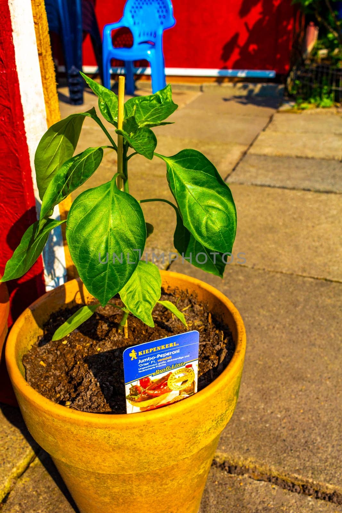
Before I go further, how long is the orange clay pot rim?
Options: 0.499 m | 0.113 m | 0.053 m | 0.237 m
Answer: 0.237 m
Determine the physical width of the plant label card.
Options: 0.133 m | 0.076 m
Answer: 0.076 m
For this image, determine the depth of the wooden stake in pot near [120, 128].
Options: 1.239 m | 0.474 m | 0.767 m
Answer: 0.767 m
